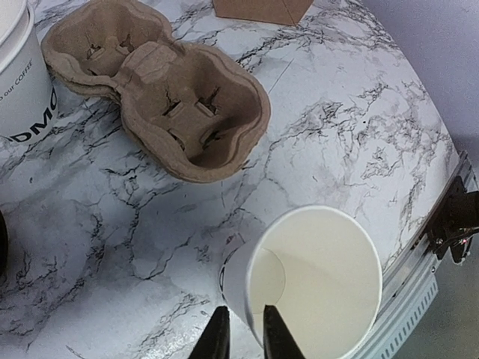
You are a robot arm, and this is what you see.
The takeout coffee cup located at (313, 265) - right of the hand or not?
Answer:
yes
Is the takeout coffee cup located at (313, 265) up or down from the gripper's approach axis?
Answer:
down
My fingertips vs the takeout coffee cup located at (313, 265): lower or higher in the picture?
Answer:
lower
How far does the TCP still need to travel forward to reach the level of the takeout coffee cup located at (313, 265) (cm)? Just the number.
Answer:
6.6
